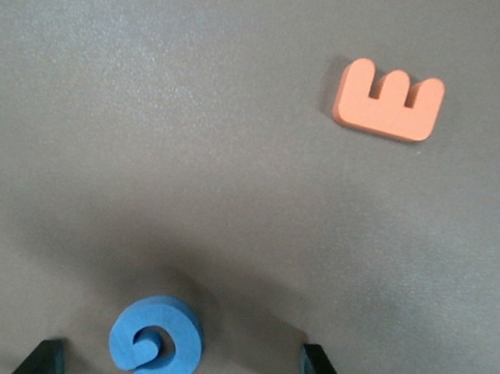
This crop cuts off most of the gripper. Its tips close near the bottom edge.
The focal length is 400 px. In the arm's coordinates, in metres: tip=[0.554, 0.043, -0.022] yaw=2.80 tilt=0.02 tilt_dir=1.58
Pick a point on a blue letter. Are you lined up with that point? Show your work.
Blue letter: pixel (155, 342)
Going straight down, the gripper lands at: (182, 362)
Gap right in the image ≈ -0.009 m
Gap up in the image ≈ 0.018 m
Image right, in the arm's axes = (cos(yaw), sin(yaw)) = (cos(2.80), sin(2.80)) = (-0.942, 0.335)
Image up, in the arm's axes = (-sin(yaw), cos(yaw)) = (-0.335, -0.942)
Move = gap right × image right + gap up × image up = -0.009 × (-0.942, 0.335) + 0.018 × (-0.335, -0.942) = (0.002, -0.020) m
Goal = tip + move = (0.554, 0.043) + (0.002, -0.020) = (0.556, 0.023) m
Length of the move = √(0.002² + (-0.020)²) = 0.02010 m
Lined up (within 0.02 m)? 0.02010 ≥ 0.02, so no
